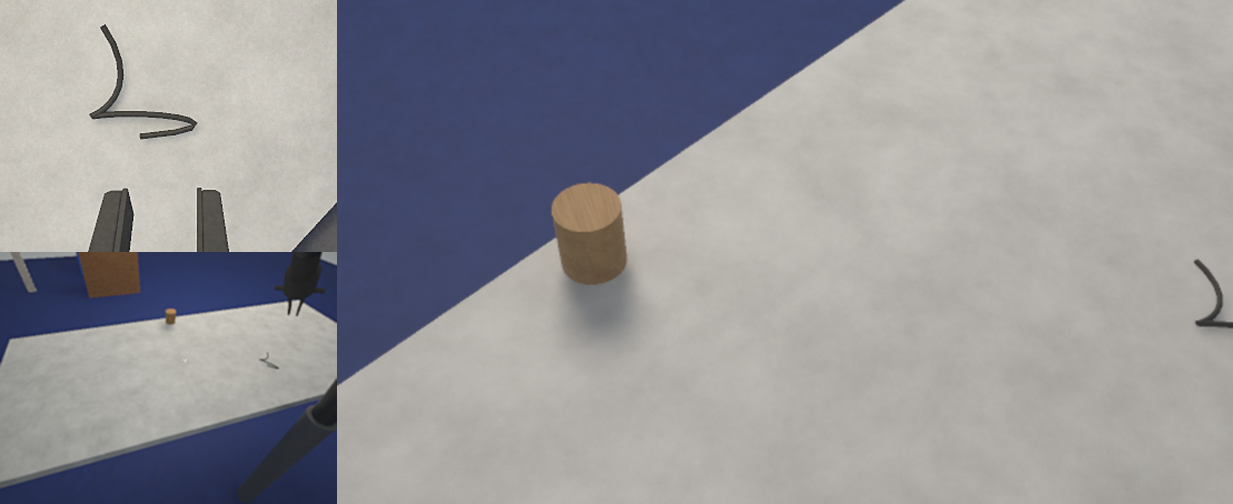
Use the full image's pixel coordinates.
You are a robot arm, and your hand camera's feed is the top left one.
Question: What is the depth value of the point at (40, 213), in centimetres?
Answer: 32 centimetres

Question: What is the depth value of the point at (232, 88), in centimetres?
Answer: 31 centimetres

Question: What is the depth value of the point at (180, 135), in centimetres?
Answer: 32 centimetres

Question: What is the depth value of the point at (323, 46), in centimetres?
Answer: 31 centimetres

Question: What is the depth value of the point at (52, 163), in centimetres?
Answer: 31 centimetres

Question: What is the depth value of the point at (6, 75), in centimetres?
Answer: 29 centimetres

